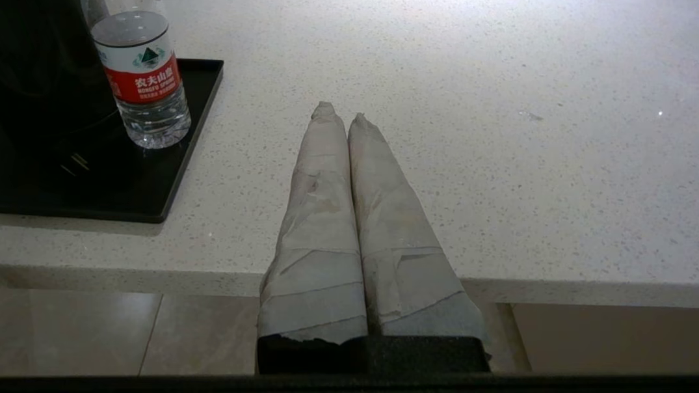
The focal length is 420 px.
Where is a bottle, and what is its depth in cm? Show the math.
Pixel: (127, 23)
Opposite edges: (95, 42), (168, 23)
Span in pixels = sqrt((168 - 95)**2 + (42 - 23)**2) = 75 px
Physical span ~ 6.2 cm
Depth = focal length * physical span / span in pixels = 420 * 6.2 / 75 = 34.7 cm
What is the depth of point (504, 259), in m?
0.343
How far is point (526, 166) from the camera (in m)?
0.417
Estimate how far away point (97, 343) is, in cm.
108.1
